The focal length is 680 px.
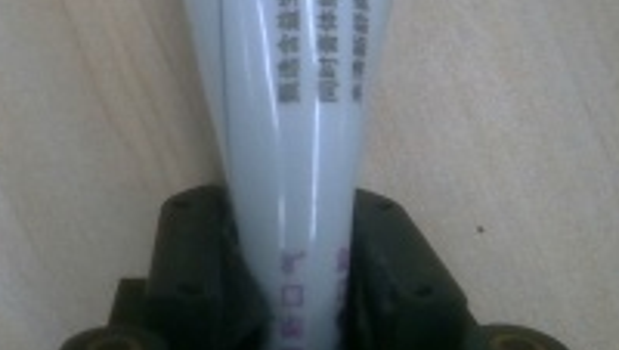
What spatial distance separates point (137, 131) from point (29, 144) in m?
0.019

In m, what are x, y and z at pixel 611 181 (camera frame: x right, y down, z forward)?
(0.051, 0.001, 0.123)

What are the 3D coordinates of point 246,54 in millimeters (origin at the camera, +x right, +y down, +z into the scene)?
(-7, -12, 68)

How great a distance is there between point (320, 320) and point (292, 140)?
0.021m

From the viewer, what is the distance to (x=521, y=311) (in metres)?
0.125

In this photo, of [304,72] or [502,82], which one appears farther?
[502,82]

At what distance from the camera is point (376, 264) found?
7.6 cm

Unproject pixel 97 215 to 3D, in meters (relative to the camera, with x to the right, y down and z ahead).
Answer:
(-0.037, 0.007, 0.112)

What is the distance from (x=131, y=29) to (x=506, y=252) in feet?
0.245

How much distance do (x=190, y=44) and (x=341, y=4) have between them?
4.8 centimetres

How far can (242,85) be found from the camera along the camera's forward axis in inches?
2.70

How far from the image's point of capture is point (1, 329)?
11.3 cm

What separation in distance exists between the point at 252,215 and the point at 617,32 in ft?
0.256

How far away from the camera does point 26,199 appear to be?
0.110 meters

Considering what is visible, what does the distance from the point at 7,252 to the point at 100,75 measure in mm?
35

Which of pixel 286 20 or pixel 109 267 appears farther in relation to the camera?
pixel 109 267

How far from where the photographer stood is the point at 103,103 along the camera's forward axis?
0.359 feet

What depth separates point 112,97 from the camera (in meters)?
0.109

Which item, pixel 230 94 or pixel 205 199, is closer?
pixel 230 94

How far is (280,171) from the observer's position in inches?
2.74

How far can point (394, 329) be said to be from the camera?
2.75 inches
